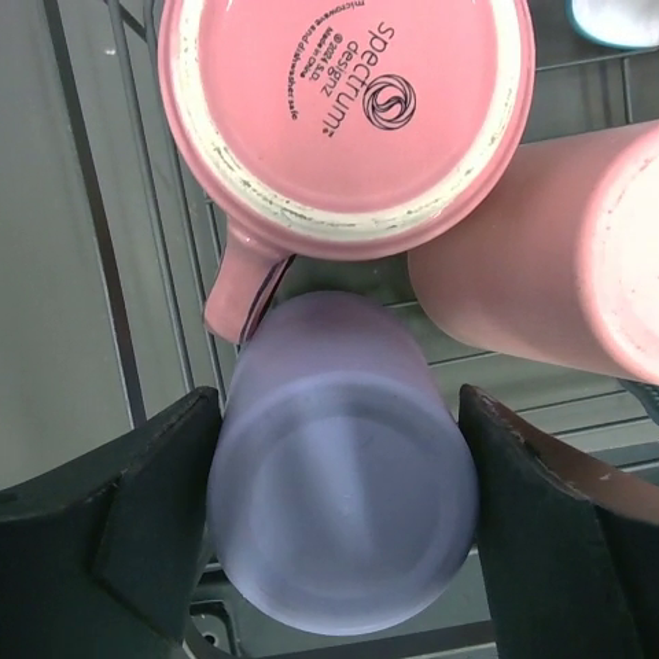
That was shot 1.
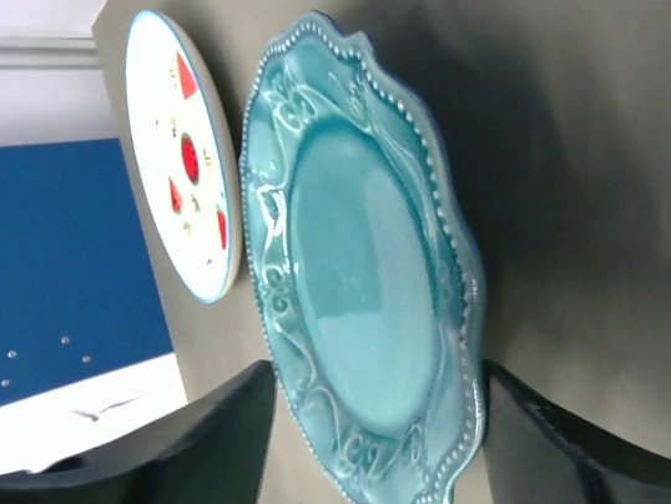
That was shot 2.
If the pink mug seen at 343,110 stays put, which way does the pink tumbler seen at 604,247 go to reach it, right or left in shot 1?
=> Left
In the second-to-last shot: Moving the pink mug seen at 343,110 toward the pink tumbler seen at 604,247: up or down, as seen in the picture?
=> Down
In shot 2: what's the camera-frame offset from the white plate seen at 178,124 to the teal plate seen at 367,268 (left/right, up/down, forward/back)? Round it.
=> Right by 15 centimeters / down by 12 centimeters / back by 15 centimeters
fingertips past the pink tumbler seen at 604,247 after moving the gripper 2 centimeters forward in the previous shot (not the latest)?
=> Yes
